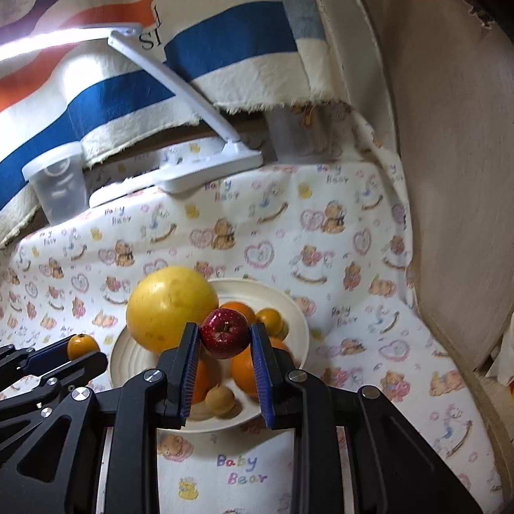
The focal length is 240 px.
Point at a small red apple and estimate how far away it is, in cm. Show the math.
Location: (225, 332)
Opposite edges: (207, 351), (243, 315)
Size in the image = √((243 − 207)² + (351 − 315)²) = 51 px
Physical size ≈ 2.6 cm
Depth = focal length × physical size ÷ size in the image = 240 × 2.6 ÷ 51 = 12.2 cm
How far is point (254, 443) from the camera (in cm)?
14.2
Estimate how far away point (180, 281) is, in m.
0.198
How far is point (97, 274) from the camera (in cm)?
31.3
